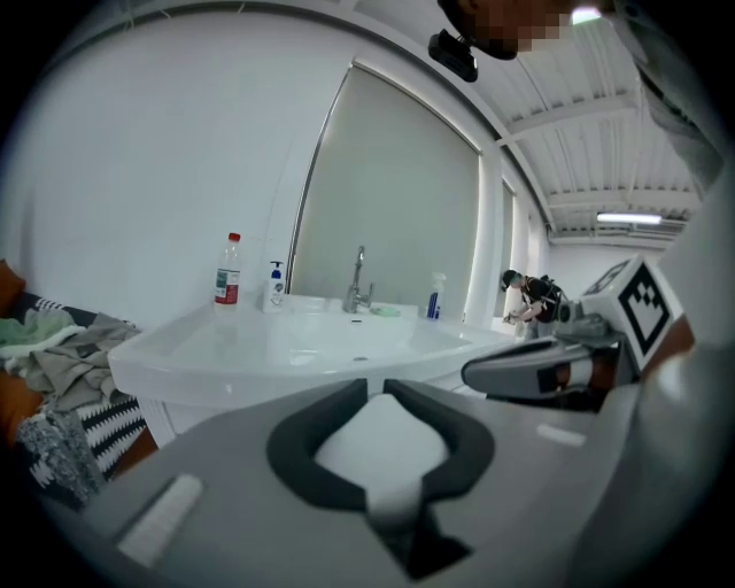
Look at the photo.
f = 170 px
which nearer the spot at column 265, row 257 vs the spot at column 392, row 232: The spot at column 265, row 257
spatial distance the spot at column 497, row 314 to the spot at column 337, row 293: 2080 mm
distance between the spot at column 392, row 232 and the spot at column 467, row 276: 919 mm
camera range to the spot at column 391, row 233: 1007 mm
the spot at column 497, row 314 camera depth: 1915 mm
viewer distance to the spot at column 337, row 293: 910 mm
camera-nearest of the spot at column 364, row 273 and the spot at column 467, row 276: The spot at column 364, row 273
